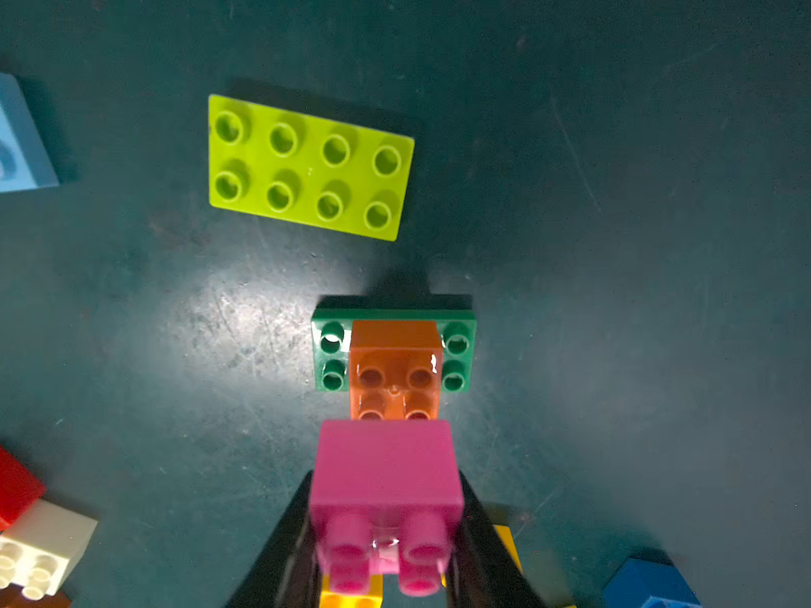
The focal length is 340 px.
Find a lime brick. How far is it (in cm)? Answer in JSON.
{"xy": [298, 167], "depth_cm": 11.1}
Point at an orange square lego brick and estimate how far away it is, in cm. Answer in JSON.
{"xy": [396, 349], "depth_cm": 11.9}
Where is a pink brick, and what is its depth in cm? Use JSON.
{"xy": [385, 490], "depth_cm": 7.1}
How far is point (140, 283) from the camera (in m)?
0.137
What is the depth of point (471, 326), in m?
0.132
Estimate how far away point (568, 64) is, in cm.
11.0
